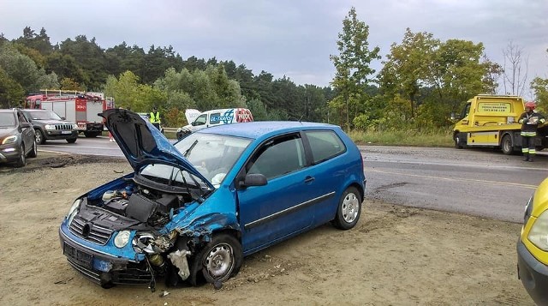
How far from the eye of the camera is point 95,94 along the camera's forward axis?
93.3 ft

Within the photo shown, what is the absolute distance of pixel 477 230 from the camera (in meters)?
6.06

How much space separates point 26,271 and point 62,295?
3.07 feet

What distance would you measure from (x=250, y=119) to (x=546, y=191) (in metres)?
22.3

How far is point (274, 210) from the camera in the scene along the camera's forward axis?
471 cm

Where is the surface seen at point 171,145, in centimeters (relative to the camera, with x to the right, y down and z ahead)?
(-103, -8, 427)

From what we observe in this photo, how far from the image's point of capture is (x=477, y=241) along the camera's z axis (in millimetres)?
5559

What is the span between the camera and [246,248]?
4.45 m

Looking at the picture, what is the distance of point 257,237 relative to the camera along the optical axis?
15.0ft

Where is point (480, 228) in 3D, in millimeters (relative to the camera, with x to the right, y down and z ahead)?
(3003, 1094, 6148)

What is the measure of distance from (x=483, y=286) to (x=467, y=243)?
4.62 feet

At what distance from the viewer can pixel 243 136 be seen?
503 centimetres

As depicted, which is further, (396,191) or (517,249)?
(396,191)

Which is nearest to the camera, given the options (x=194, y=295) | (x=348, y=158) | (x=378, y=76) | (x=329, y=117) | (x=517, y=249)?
(x=517, y=249)

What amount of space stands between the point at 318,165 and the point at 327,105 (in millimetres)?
31147

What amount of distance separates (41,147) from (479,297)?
19618 millimetres

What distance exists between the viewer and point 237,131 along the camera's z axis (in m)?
5.29

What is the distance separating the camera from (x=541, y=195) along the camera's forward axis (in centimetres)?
304

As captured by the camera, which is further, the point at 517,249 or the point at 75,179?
the point at 75,179

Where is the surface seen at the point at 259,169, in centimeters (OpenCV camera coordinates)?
(-16, 18, 473)

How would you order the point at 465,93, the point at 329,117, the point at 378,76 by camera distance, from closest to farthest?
the point at 465,93, the point at 378,76, the point at 329,117

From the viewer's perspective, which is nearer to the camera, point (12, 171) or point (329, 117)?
point (12, 171)

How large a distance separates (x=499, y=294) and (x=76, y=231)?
4100 millimetres
